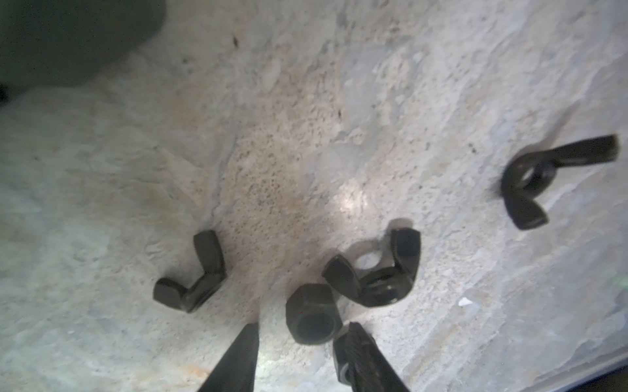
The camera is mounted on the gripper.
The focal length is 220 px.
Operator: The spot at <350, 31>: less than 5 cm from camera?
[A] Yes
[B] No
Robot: [B] No
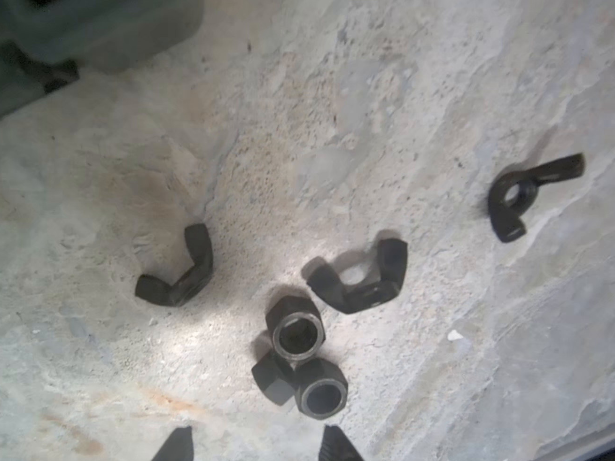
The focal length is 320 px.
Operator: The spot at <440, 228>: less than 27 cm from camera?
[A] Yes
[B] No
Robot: [A] Yes
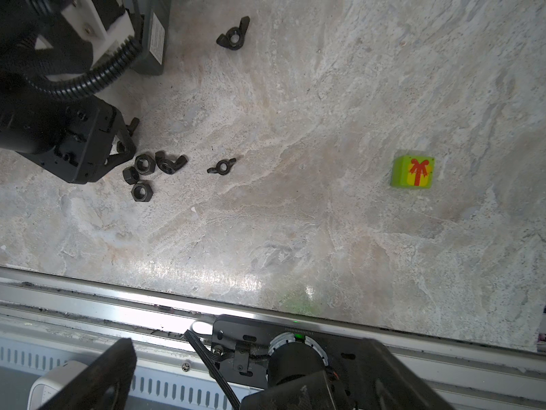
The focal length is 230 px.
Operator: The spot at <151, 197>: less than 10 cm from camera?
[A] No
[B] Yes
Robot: [A] No
